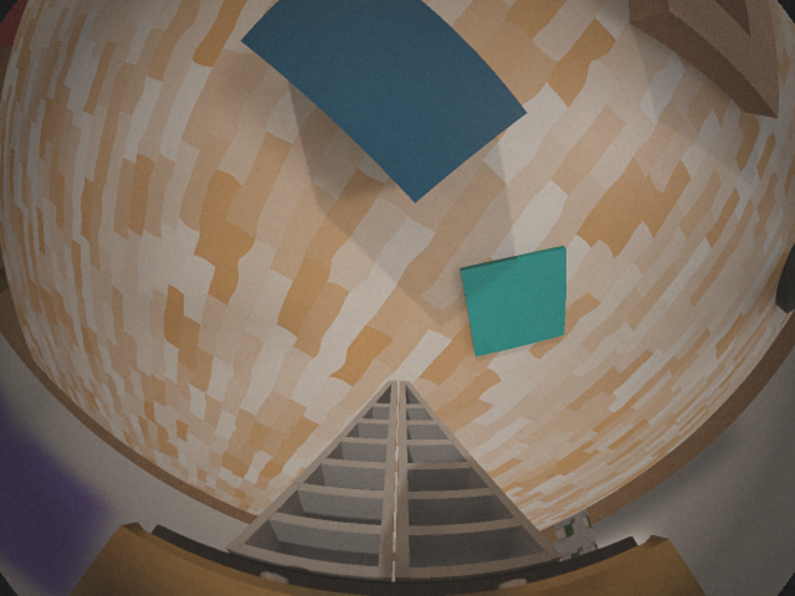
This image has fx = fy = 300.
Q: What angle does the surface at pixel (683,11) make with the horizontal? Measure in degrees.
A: about 1 degree
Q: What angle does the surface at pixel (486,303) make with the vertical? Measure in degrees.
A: about 90 degrees
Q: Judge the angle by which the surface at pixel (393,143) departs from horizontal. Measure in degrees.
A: about 0 degrees
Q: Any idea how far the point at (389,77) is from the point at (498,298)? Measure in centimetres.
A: about 11.5 centimetres
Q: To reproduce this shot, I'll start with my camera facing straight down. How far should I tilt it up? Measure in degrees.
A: about 30 degrees
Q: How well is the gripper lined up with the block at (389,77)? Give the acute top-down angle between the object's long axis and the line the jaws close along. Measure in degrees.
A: about 46 degrees
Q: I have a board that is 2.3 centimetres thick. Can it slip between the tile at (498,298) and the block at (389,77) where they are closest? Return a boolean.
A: true
